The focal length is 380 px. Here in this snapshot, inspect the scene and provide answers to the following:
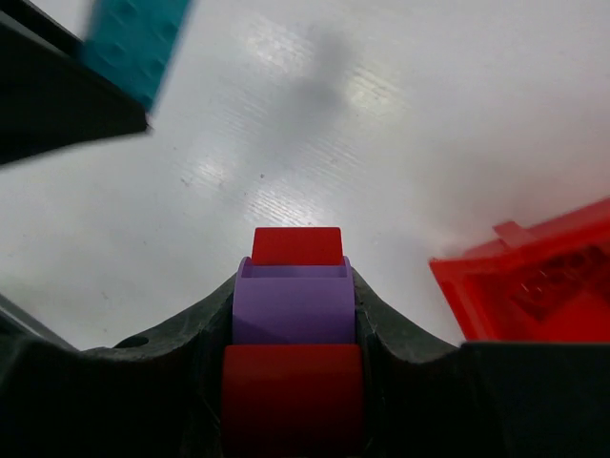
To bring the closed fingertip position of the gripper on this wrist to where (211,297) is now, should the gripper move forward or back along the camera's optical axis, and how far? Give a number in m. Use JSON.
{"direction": "back", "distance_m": 0.042}

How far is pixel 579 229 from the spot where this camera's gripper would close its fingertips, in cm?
15.5

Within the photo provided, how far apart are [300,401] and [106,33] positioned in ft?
0.449

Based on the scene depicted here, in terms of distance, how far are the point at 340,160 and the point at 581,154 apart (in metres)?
0.163

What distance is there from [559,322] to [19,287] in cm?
53.9

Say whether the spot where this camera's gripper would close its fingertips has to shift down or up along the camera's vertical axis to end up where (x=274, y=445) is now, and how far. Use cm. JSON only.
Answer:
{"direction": "down", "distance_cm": 2.8}

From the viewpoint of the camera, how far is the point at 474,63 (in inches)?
9.98

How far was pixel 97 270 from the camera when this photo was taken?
15.25 inches

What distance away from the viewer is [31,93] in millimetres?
118

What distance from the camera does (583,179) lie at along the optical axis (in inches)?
9.75

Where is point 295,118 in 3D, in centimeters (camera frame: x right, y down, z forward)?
(-1.3, -8.6, 29.6)

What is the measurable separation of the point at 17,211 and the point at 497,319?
18.96 inches

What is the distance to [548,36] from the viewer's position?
23.9 centimetres

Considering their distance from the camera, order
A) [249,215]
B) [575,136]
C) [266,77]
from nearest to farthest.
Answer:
[575,136] < [266,77] < [249,215]

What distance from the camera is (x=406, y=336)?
0.262 ft

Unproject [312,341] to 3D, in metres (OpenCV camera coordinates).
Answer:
(0.000, 0.030, 0.098)

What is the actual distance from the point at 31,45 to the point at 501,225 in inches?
10.79

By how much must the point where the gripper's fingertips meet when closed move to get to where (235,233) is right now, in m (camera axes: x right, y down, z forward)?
(-0.062, -0.013, 0.182)

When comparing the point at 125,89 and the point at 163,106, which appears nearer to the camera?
the point at 125,89

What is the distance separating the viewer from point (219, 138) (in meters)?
0.319

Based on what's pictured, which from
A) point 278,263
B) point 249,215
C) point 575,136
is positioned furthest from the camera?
point 249,215

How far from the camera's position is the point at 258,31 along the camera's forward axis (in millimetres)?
292

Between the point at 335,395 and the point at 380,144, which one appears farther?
the point at 380,144

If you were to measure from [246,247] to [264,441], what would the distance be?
10.11 inches

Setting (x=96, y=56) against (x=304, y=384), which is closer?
(x=304, y=384)

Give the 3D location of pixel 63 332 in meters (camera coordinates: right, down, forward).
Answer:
(-0.282, 0.119, 0.420)

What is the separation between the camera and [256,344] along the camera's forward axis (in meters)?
0.089
